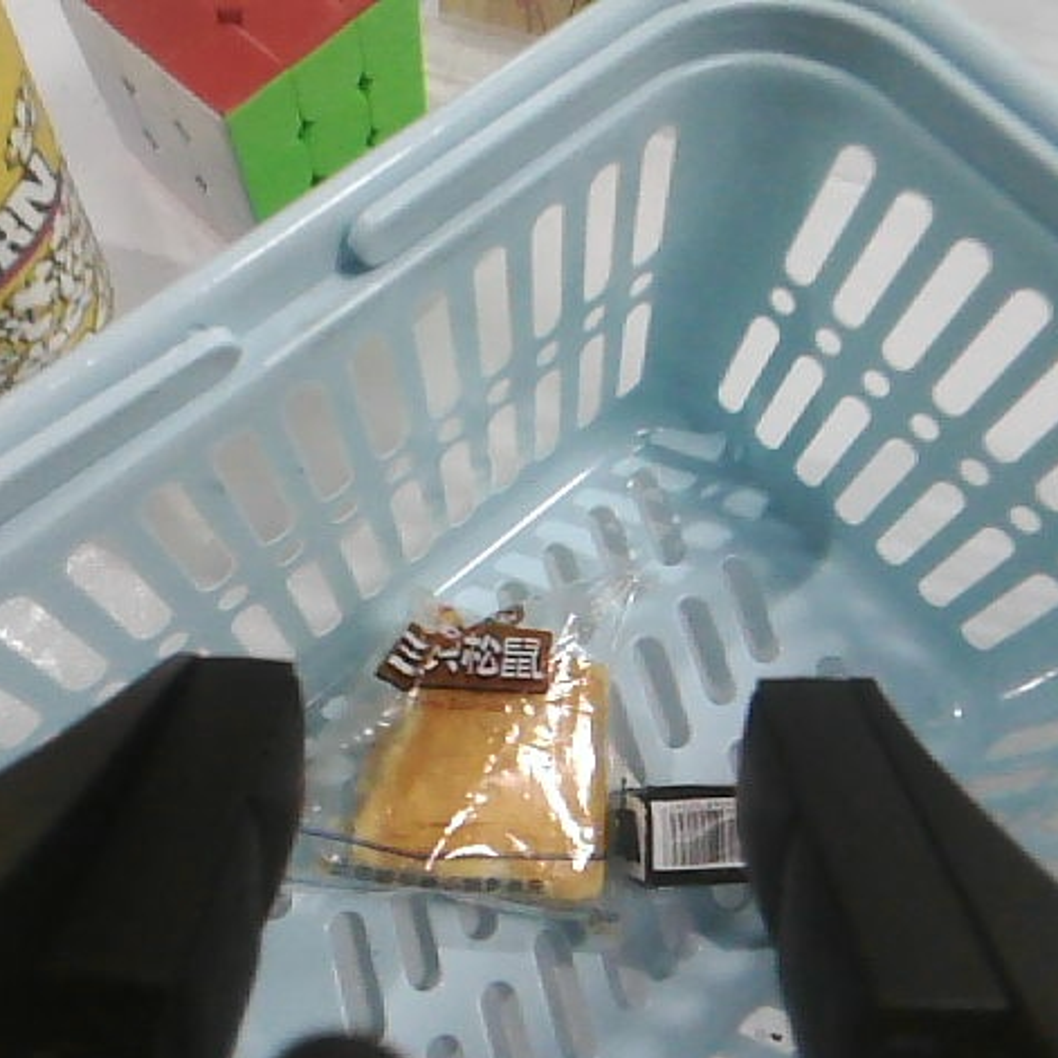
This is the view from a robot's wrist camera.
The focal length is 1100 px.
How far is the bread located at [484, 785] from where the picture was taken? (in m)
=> around 0.325 m
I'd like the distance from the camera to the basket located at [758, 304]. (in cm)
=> around 34.4 cm
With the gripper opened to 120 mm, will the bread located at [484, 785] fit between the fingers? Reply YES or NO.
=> YES
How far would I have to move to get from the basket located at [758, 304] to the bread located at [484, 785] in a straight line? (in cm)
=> around 16.9 cm
